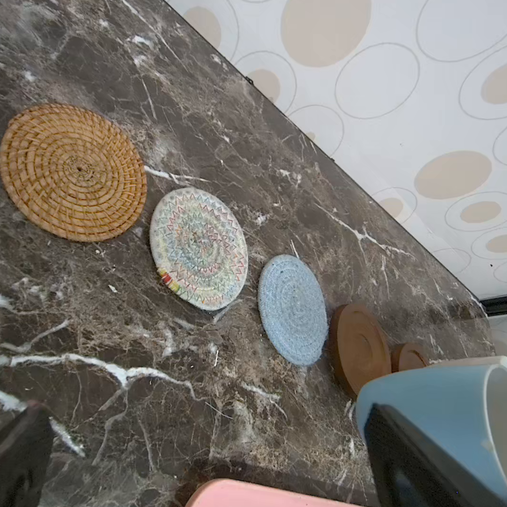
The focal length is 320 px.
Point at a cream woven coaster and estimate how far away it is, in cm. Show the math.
Location: (198, 249)
Edges: (177, 189), (221, 308)
Apparent span = √((221 − 177)² + (308 − 189)²) = 127 px
Actual span ≈ 10.7 cm
Depth = focal length × actual span ÷ apparent span = 320 × 10.7 ÷ 127 = 27.0 cm
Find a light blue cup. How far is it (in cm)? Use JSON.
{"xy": [449, 417], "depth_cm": 21.8}
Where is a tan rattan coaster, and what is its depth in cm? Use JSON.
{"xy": [73, 172], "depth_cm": 24.0}
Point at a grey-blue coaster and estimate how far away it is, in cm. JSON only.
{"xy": [293, 310], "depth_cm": 33.6}
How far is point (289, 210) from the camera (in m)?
0.40
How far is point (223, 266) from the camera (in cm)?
29.7
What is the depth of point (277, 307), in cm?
32.3
